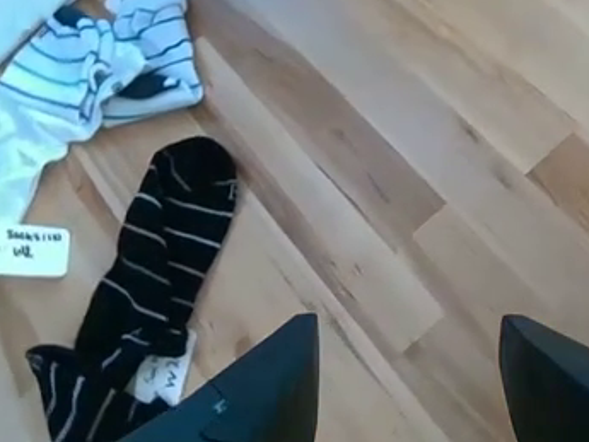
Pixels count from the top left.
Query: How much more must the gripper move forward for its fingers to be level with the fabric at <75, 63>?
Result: 0.339 metres.
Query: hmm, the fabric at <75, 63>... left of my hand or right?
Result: Left.
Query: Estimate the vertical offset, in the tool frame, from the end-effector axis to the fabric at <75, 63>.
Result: 0.036 metres up.
